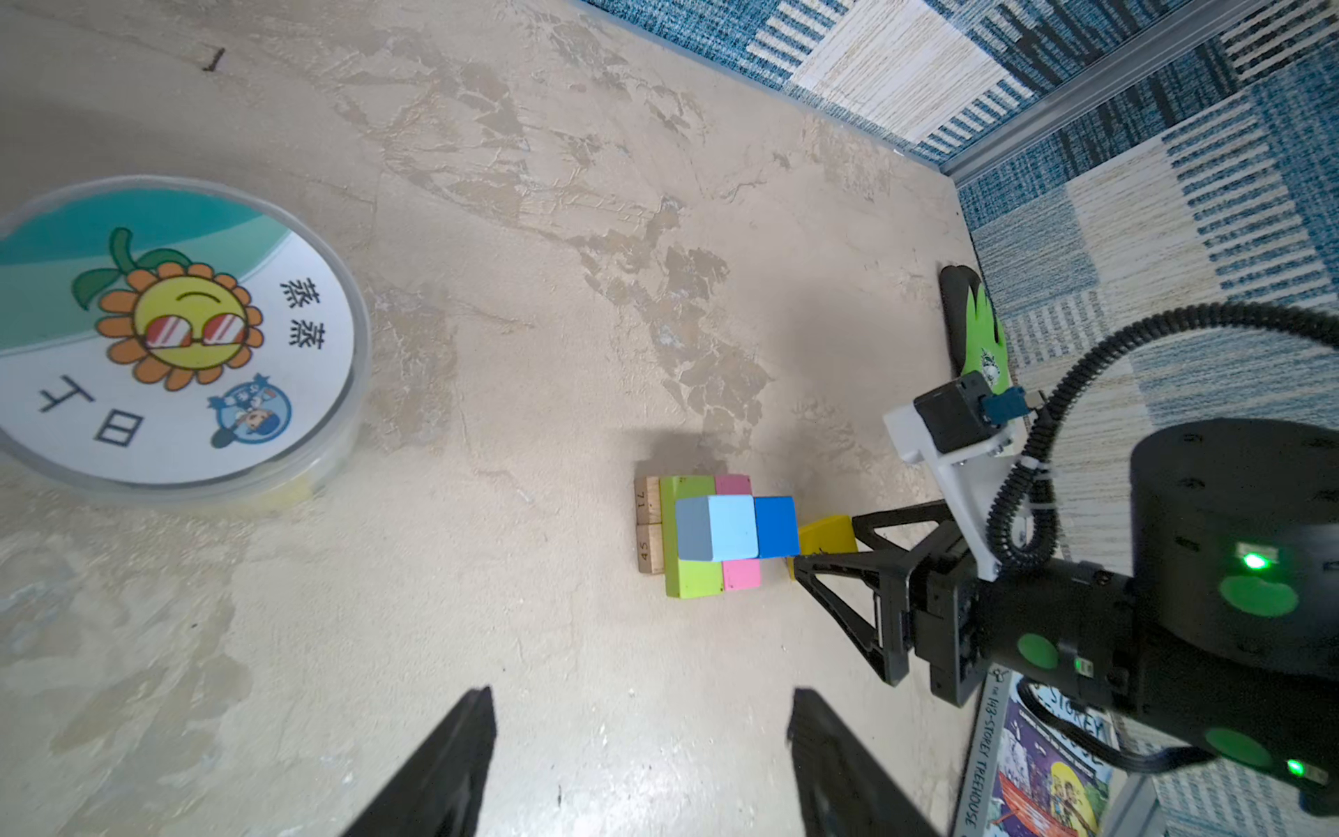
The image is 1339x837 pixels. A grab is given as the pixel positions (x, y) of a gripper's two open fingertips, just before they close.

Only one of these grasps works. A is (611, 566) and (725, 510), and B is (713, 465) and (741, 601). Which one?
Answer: B

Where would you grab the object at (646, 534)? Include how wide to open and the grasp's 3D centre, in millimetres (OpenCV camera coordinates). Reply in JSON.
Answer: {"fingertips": [[700, 462], [731, 604]], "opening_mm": 75, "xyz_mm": [41, 67, 265]}

